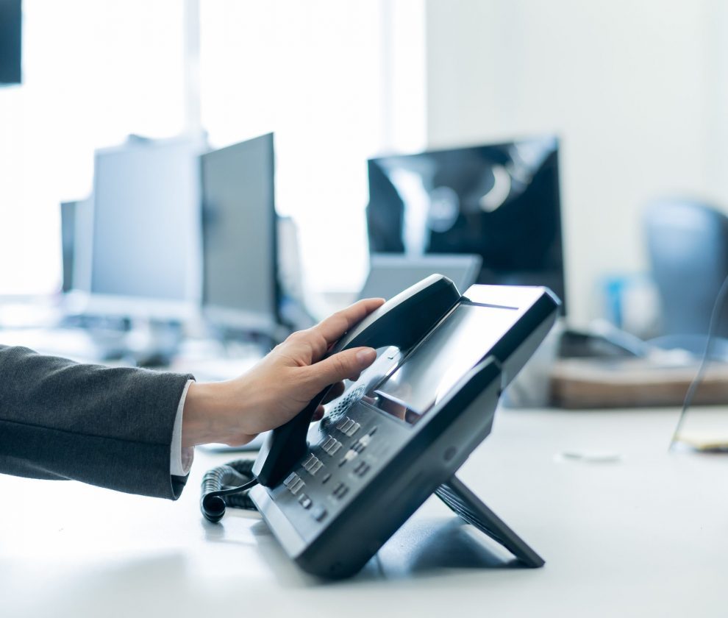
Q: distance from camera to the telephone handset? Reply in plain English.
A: Seen from the camera, the telephone handset lies at a depth of 91.2 cm.
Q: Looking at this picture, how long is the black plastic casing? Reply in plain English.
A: In real life, the black plastic casing is about 22.9 cm long.
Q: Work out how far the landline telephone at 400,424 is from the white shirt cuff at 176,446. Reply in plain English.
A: The landline telephone at 400,424 and the white shirt cuff at 176,446 are 18.2 cm apart.
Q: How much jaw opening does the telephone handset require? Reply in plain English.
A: For the telephone handset, the width is 5.0 cm.
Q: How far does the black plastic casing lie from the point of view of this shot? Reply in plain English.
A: Seen from the camera, the black plastic casing lies at a depth of 75.9 cm.
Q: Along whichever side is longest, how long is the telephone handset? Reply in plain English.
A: At full length, the telephone handset measures close to 20.0 cm.
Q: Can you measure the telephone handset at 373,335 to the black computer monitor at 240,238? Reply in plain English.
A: The vector from the telephone handset at 373,335 to the black computer monitor at 240,238 has a length of 90.3 cm.
